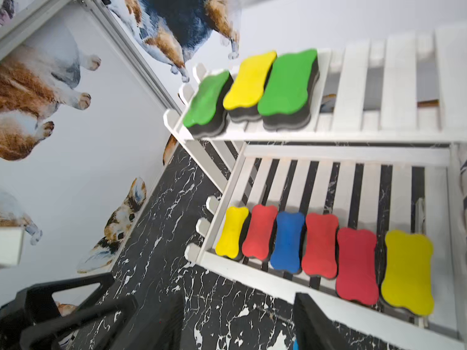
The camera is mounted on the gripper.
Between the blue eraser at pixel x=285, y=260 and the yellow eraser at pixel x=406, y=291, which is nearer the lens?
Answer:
yellow eraser
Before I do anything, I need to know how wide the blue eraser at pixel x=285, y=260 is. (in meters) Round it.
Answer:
0.03
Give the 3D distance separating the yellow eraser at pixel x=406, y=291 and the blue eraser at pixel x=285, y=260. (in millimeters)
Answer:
115
